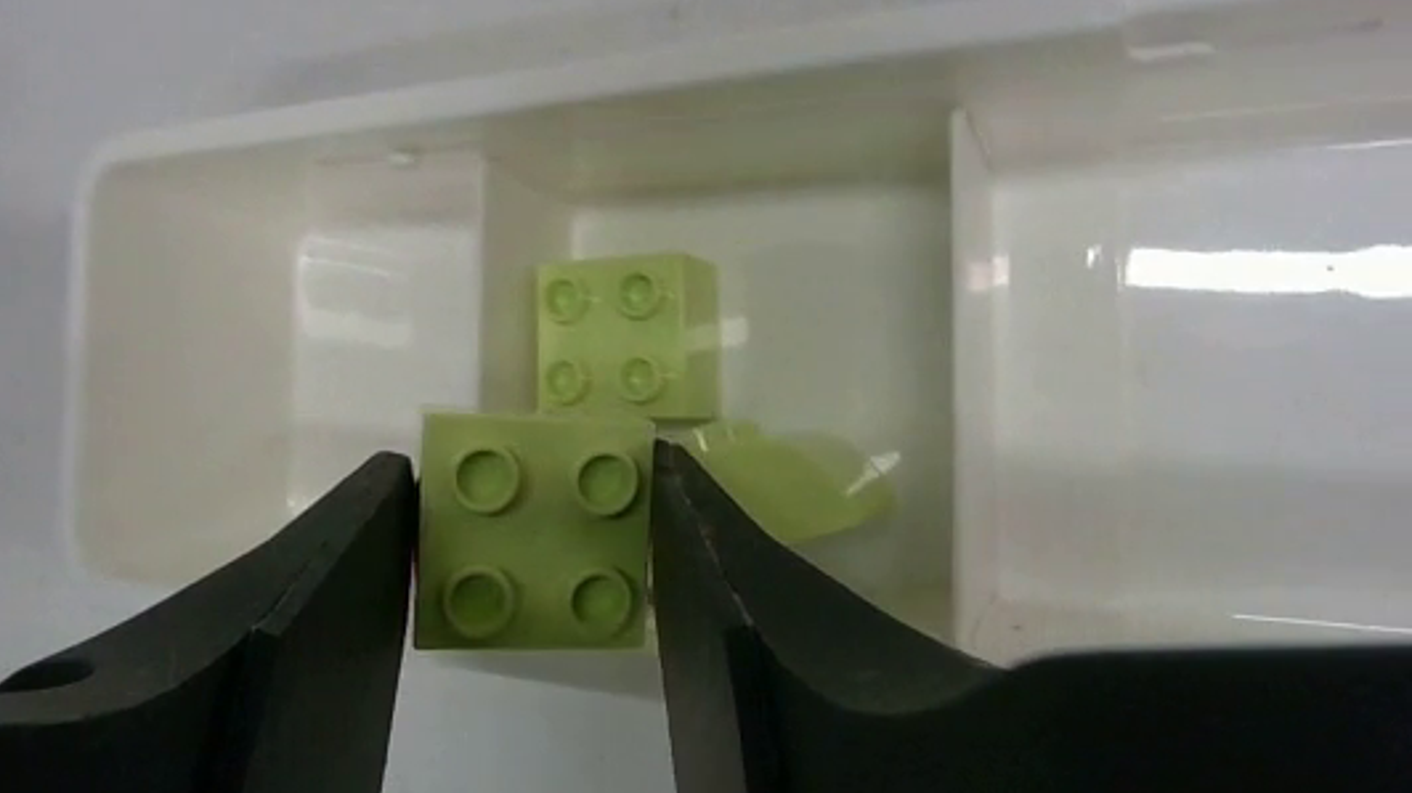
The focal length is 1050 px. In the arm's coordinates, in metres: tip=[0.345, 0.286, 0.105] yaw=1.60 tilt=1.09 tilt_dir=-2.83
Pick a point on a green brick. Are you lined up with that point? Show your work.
Green brick: pixel (537, 502)
Spot straight below the gripper: (530, 471)
Error right in the image ≈ 0.006 m
Error up in the image ≈ -0.004 m
Image right, in the arm's axes = (cos(yaw), sin(yaw)) = (cos(1.60), sin(1.60)) = (-0.029, 1.000)
Image up, in the arm's axes = (-sin(yaw), cos(yaw)) = (-1.000, -0.029)
Move = error right × image right + error up × image up = 0.006 × (-0.029, 1.000) + (-0.004) × (-1.000, -0.029) = (0.004, 0.006) m
Goal = tip + move = (0.345, 0.286) + (0.004, 0.006) = (0.349, 0.292) m
Distance to move = √(0.004² + 0.006²) = 0.007 m
Lined up (within 0.02 m)? 0.007 < 0.02, so yes
